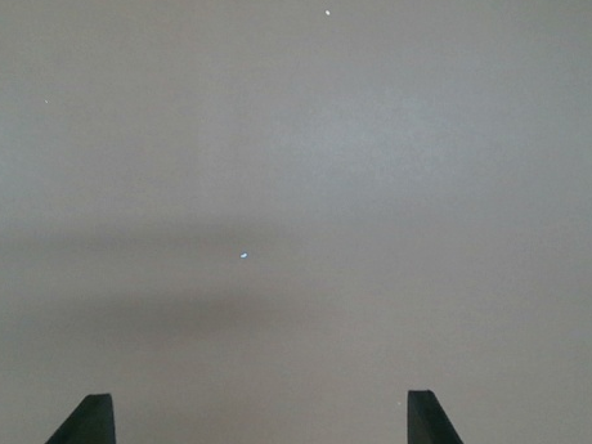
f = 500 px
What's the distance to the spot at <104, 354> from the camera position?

The distance between the lens and the spot at <104, 354> is 59.9 cm.

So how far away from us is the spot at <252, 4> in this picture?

The spot at <252, 4> sits 56.4 cm from the camera.

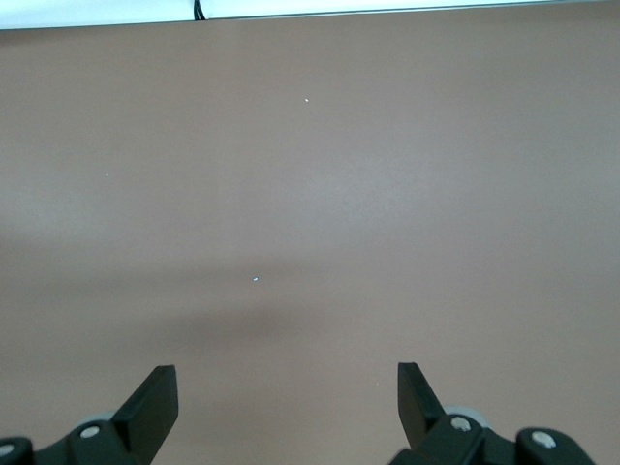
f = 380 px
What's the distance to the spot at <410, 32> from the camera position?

The distance between the lens and the spot at <410, 32> is 59.1 cm.

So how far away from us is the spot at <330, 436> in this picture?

The spot at <330, 436> sits 61.3 cm from the camera.

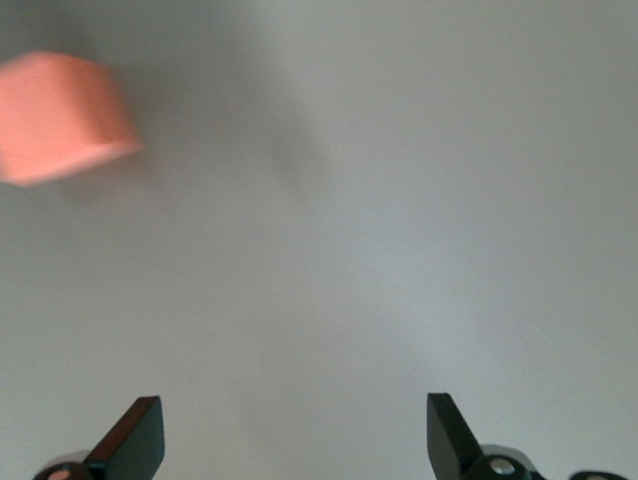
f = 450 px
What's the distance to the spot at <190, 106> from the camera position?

The distance between the lens and the spot at <190, 106> is 32.1 cm.

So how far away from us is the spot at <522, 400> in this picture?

The spot at <522, 400> sits 39.6 cm from the camera.

